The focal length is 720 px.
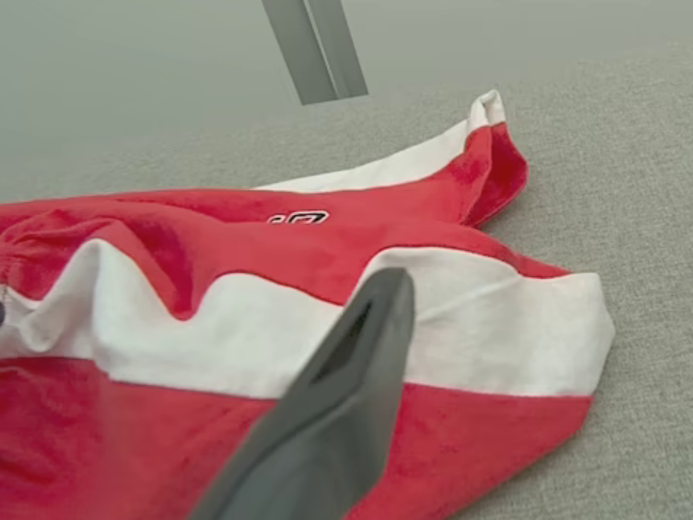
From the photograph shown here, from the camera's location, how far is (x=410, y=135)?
38.3 centimetres

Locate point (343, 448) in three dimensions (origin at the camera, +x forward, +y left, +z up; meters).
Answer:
(0.086, 0.000, -0.022)

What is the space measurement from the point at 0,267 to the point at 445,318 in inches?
5.57

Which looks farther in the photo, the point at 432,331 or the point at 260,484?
the point at 432,331

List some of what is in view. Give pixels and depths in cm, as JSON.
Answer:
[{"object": "garment", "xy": [180, 291], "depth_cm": 23.3}]

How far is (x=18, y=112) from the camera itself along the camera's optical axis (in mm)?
861

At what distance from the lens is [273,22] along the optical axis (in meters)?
0.756

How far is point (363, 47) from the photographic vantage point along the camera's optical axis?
0.748 meters

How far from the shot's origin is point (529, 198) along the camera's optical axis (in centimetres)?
30.3

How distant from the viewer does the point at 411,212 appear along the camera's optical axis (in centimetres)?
28.4

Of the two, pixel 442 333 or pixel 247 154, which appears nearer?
pixel 442 333

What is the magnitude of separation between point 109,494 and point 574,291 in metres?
0.133

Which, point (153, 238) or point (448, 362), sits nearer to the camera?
point (448, 362)

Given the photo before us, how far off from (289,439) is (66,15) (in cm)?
79.7

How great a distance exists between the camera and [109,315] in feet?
0.683

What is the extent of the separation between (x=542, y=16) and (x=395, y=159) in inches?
17.68

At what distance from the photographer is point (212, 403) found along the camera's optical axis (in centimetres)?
18.7

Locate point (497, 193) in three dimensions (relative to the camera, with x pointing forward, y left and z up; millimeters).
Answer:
(291, -62, 27)
